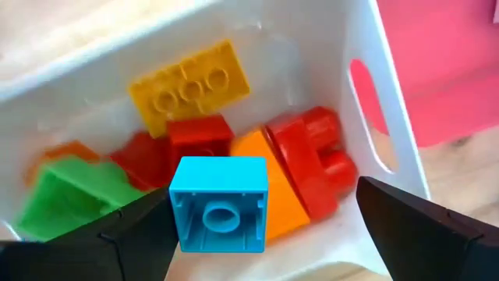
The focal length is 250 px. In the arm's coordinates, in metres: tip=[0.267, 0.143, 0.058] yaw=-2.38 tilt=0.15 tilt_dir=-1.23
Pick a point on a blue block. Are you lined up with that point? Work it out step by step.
Blue block: at (220, 204)
Where the gripper would land: (265, 162)
Gap right in the image ≈ -0.023 m
Gap up in the image ≈ 0.002 m
Image right, in the arm's axes = (cos(yaw), sin(yaw)) = (cos(-2.38), sin(-2.38)) = (-0.724, -0.690)
Image up, in the arm's axes = (-sin(yaw), cos(yaw)) = (0.690, -0.724)
Move = gap right * image right + gap up * image up = -0.023 * (-0.724, -0.690) + 0.002 * (0.690, -0.724) = (0.018, 0.014) m
Goal = tip + move = (0.267, 0.143) + (0.018, 0.014) = (0.285, 0.157) m
Length of the move = sqrt(0.018^2 + 0.014^2) = 0.023 m
Lined up (within 0.02 m)? 0.023 >= 0.02, so no
